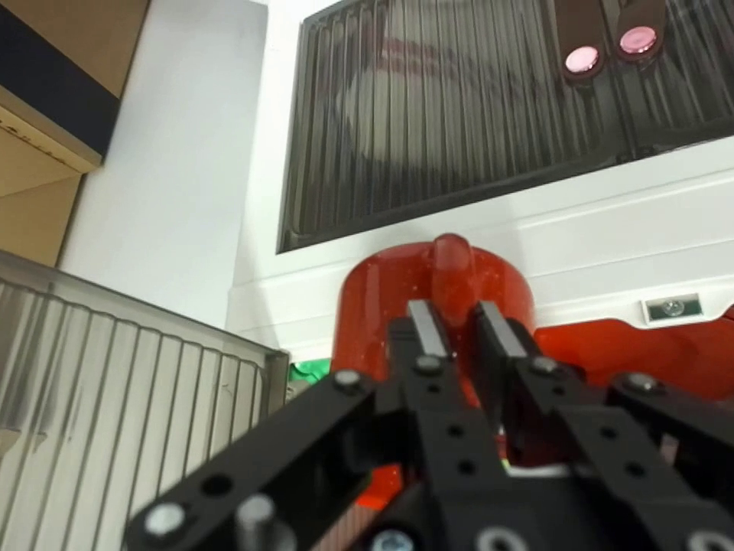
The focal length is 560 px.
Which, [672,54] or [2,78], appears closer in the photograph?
[672,54]

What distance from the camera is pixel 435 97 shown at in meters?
0.315

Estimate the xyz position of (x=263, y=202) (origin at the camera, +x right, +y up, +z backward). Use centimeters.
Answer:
(-6.5, 4.6, -35.1)

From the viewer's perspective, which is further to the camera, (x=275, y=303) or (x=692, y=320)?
(x=275, y=303)

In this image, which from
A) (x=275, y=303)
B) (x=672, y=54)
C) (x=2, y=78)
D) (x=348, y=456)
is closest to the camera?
(x=348, y=456)

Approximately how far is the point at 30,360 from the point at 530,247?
21.1cm

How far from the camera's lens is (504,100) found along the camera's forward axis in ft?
0.953

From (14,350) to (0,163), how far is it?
101.1cm

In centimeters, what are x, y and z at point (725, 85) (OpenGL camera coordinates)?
(14.7, 7.8, -23.6)

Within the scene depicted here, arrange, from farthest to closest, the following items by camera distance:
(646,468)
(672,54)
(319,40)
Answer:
(319,40) > (672,54) > (646,468)

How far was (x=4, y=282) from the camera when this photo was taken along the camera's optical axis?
216 millimetres

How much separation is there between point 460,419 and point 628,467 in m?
0.027

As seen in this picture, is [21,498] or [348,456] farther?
[21,498]

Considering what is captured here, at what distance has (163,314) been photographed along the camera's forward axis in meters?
0.260

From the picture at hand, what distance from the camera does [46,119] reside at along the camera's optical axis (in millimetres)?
1044

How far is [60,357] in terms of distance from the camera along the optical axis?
0.227 m

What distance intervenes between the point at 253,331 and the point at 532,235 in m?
0.159

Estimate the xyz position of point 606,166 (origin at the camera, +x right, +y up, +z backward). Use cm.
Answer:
(10.3, 4.7, -24.7)

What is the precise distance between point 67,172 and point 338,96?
982 millimetres

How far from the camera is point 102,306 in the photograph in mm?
242

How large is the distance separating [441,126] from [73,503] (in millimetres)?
247

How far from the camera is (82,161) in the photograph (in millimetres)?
1096

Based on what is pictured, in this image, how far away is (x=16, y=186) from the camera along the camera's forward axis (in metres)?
1.047
